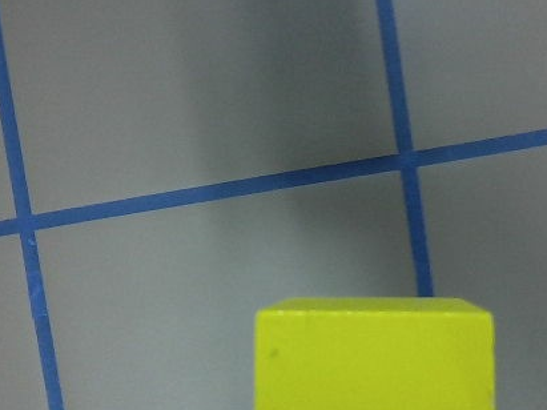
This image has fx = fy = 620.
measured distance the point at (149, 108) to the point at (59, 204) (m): 0.082
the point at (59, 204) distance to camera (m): 0.395
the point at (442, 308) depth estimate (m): 0.148
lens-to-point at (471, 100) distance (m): 0.371
